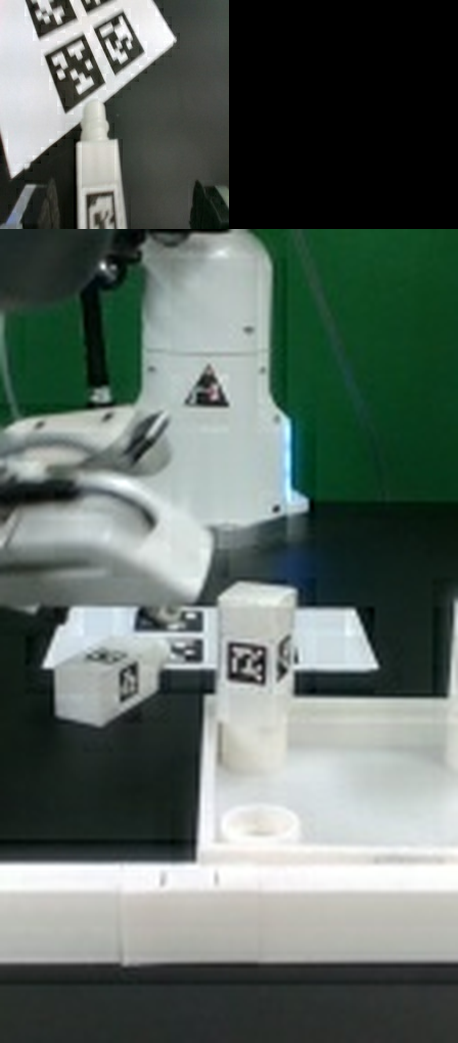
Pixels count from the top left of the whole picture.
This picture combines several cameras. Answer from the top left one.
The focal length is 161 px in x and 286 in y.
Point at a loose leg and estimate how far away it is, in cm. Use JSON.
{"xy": [99, 174], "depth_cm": 11.2}
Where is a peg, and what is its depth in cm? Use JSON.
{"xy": [94, 121], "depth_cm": 13.0}
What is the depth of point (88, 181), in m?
0.109
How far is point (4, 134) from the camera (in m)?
0.139
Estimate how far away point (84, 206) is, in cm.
10.4
